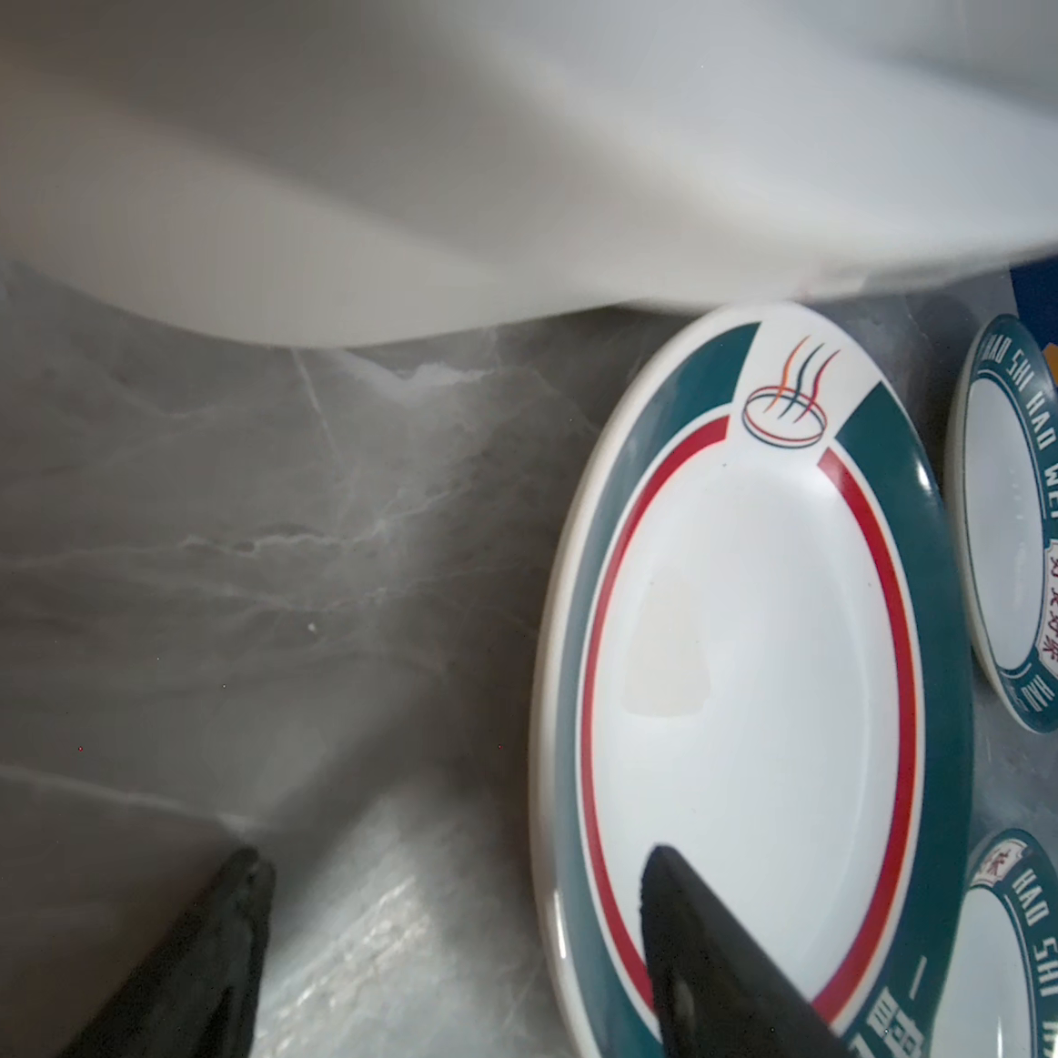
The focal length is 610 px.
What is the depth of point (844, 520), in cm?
20.6
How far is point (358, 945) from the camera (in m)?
0.109
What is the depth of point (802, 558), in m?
0.193
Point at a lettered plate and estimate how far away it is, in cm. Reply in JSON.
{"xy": [1008, 448], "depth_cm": 31.9}
